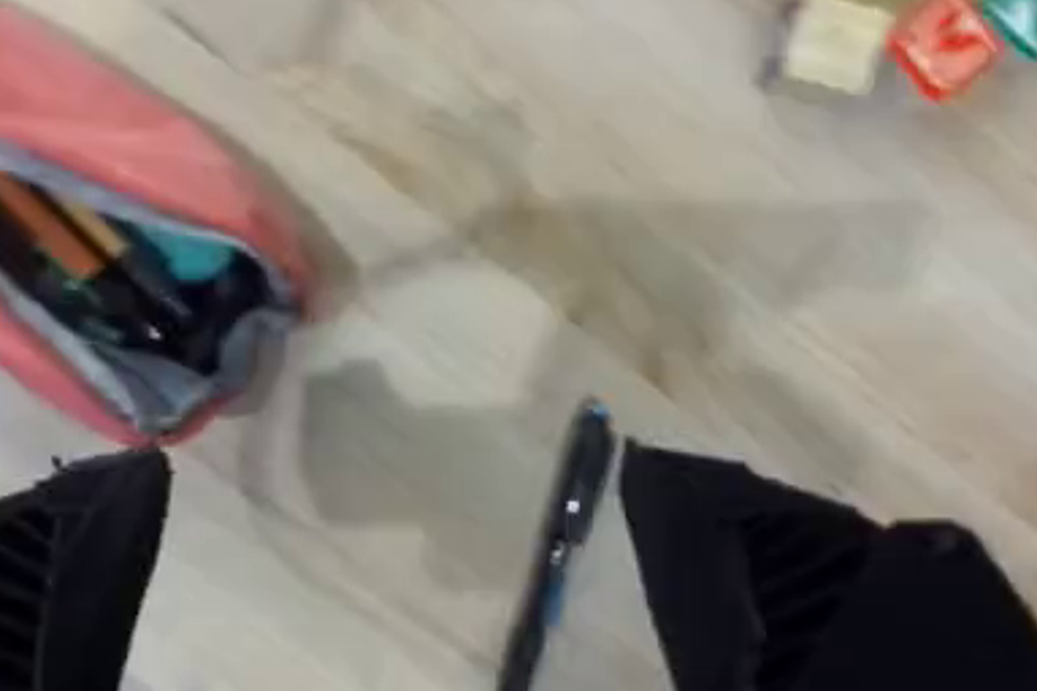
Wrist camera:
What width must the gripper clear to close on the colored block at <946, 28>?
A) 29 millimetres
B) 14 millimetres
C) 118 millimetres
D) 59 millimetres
A
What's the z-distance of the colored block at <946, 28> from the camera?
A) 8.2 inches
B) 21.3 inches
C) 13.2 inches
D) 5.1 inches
C
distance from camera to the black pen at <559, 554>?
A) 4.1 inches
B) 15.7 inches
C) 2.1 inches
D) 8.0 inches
B
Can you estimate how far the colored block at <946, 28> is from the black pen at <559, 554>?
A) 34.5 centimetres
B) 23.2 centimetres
B
